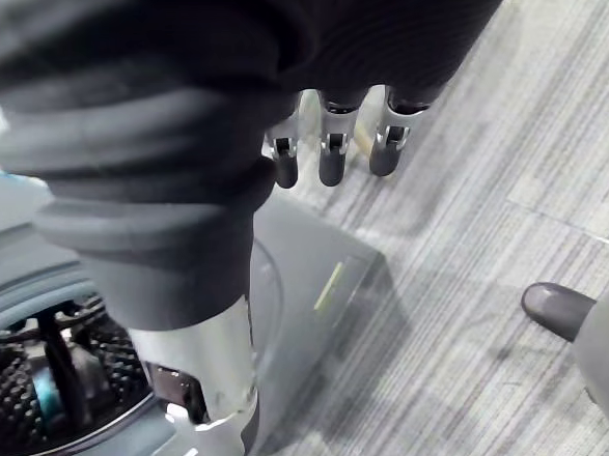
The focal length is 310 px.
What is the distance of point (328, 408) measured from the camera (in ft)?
2.065

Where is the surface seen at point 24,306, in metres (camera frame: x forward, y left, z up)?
(0.204, 0.192, -0.054)

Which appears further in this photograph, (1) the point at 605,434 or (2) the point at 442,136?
(2) the point at 442,136

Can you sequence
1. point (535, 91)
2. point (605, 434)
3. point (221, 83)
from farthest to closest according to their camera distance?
1. point (535, 91)
2. point (605, 434)
3. point (221, 83)

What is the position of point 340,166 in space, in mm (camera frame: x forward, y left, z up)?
(186, -21, 36)

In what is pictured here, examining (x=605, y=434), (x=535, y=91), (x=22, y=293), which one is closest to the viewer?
(x=22, y=293)

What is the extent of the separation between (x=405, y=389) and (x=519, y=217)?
13.99 inches

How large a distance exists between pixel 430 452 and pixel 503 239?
379mm

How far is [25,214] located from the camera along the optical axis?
184mm

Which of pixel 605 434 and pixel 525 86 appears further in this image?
pixel 525 86

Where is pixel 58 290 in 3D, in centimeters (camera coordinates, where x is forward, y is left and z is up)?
(21.8, 17.8, -4.5)

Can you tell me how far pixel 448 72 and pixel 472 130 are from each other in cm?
58.6

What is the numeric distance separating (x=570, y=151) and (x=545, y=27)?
0.792ft

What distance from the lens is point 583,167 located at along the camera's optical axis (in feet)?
1.670

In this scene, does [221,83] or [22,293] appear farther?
[22,293]

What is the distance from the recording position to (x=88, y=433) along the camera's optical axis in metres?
0.361

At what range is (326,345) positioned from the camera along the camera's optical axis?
0.655 meters

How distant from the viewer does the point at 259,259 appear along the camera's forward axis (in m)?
0.369

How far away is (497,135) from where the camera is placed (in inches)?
22.81

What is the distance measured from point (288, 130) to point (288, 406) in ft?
2.187

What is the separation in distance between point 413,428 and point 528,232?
15.13 inches

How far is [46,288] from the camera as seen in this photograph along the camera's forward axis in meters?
0.210

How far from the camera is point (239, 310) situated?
6.6cm
